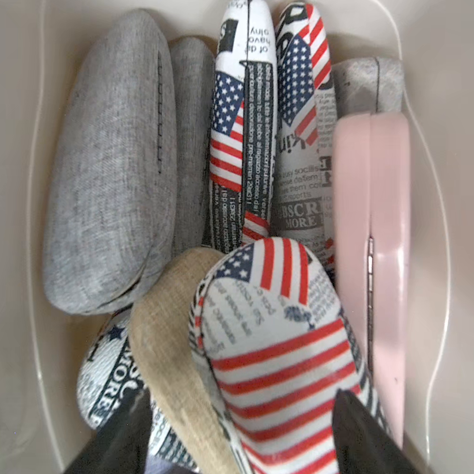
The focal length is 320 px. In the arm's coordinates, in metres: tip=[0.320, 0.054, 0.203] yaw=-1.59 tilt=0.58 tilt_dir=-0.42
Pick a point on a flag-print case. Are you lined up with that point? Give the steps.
Flag-print case: pixel (276, 370)
Going straight down, the gripper lands at: (243, 393)
Gap right in the picture ≈ 0.011 m
Gap up in the picture ≈ 0.005 m
Picture right, in the arm's axes = (cos(yaw), sin(yaw)) = (cos(-1.59), sin(-1.59)) = (-0.019, -1.000)
Picture up, in the arm's axes = (-sin(yaw), cos(yaw)) = (1.000, -0.019)
Move = gap right * picture right + gap up * picture up = 0.011 * (-0.019, -1.000) + 0.005 * (1.000, -0.019) = (0.005, -0.011) m
Goal = tip + move = (0.320, 0.054) + (0.005, -0.011) = (0.325, 0.043) m
Length of the move = sqrt(0.005^2 + (-0.011)^2) = 0.012 m
Lined up (within 0.02 m)? 0.012 < 0.02, so yes
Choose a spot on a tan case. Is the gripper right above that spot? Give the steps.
Tan case: pixel (172, 331)
Going straight down, the gripper lands at: (243, 393)
Gap right in the picture ≈ -0.022 m
Gap up in the picture ≈ 0.013 m
Picture right, in the arm's axes = (cos(yaw), sin(yaw)) = (cos(-1.59), sin(-1.59)) = (-0.019, -1.000)
Picture up, in the arm's axes = (-sin(yaw), cos(yaw)) = (1.000, -0.019)
Move = gap right * picture right + gap up * picture up = -0.022 * (-0.019, -1.000) + 0.013 * (1.000, -0.019) = (0.013, 0.022) m
Goal = tip + move = (0.320, 0.054) + (0.013, 0.022) = (0.333, 0.076) m
Length of the move = sqrt(0.013^2 + 0.022^2) = 0.026 m
Lined up (within 0.02 m)? 0.026 >= 0.02, so no
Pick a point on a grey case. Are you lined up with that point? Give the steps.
Grey case: pixel (114, 159)
Going straight down, the gripper lands at: (243, 393)
Gap right in the picture ≈ -0.044 m
Gap up in the picture ≈ 0.073 m
Picture right, in the arm's axes = (cos(yaw), sin(yaw)) = (cos(-1.59), sin(-1.59)) = (-0.019, -1.000)
Picture up, in the arm's axes = (-sin(yaw), cos(yaw)) = (1.000, -0.019)
Move = gap right * picture right + gap up * picture up = -0.044 * (-0.019, -1.000) + 0.073 * (1.000, -0.019) = (0.074, 0.043) m
Goal = tip + move = (0.320, 0.054) + (0.074, 0.043) = (0.394, 0.097) m
Length of the move = sqrt(0.074^2 + 0.043^2) = 0.086 m
Lined up (within 0.02 m)? 0.086 >= 0.02, so no
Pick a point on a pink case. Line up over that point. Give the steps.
Pink case: pixel (384, 242)
Going straight down, the gripper lands at: (243, 393)
Gap right in the picture ≈ 0.060 m
Gap up in the picture ≈ 0.045 m
Picture right, in the arm's axes = (cos(yaw), sin(yaw)) = (cos(-1.59), sin(-1.59)) = (-0.019, -1.000)
Picture up, in the arm's axes = (-sin(yaw), cos(yaw)) = (1.000, -0.019)
Move = gap right * picture right + gap up * picture up = 0.060 * (-0.019, -1.000) + 0.045 * (1.000, -0.019) = (0.044, -0.061) m
Goal = tip + move = (0.320, 0.054) + (0.044, -0.061) = (0.364, -0.007) m
Length of the move = sqrt(0.044^2 + (-0.061)^2) = 0.075 m
Already lined up (within 0.02 m)? 0.075 >= 0.02, so no
